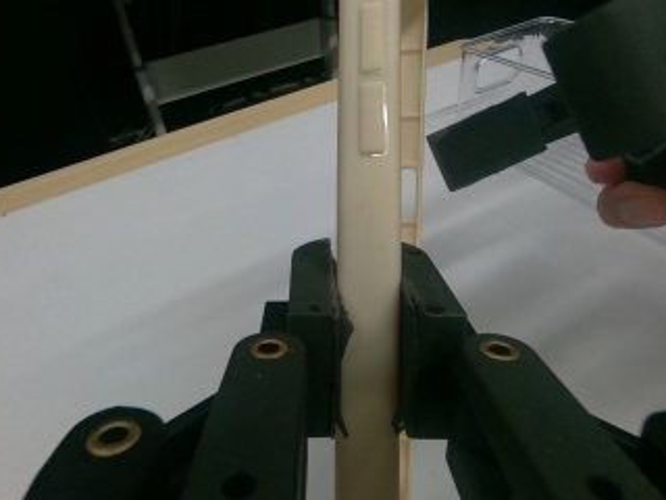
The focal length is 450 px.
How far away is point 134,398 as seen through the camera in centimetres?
22.2

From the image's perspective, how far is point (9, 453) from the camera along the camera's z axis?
0.205 meters

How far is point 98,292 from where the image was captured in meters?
0.280

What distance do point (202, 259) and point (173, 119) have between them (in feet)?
5.236

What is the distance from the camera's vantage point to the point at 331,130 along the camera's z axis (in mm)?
412

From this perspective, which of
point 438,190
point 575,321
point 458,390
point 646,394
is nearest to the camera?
point 458,390

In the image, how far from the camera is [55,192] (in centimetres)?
38.0

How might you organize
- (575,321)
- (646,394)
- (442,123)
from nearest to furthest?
(646,394)
(575,321)
(442,123)

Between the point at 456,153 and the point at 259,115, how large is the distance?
323mm

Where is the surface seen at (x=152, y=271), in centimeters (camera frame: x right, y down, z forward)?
(-11.8, 1.4, 29.0)

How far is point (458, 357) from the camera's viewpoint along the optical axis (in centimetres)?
7.5

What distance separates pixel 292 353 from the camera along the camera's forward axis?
0.073 meters

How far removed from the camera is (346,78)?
0.278ft

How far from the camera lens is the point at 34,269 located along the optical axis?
0.301 metres

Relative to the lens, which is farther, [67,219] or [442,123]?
[442,123]

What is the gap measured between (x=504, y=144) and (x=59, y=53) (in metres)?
1.381

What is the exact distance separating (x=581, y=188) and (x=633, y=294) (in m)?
0.099

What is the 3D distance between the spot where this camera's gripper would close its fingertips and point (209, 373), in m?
0.146

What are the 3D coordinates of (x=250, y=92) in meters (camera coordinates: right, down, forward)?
(-0.354, -0.675, 1.925)

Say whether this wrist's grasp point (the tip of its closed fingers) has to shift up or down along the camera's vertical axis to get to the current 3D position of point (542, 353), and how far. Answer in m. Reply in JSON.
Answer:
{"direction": "down", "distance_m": 0.043}

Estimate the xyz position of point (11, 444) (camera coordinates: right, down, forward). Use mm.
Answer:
(-153, 93, 208)

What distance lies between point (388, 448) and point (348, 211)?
4.5cm

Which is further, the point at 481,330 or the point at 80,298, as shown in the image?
the point at 80,298

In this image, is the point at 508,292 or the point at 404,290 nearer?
the point at 404,290

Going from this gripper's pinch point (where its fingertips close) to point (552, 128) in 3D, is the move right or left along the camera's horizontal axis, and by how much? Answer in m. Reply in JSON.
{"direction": "right", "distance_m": 0.073}

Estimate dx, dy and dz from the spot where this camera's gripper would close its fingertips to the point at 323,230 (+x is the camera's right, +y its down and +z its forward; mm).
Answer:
(-12, -21, 194)

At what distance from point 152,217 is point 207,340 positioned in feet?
0.435
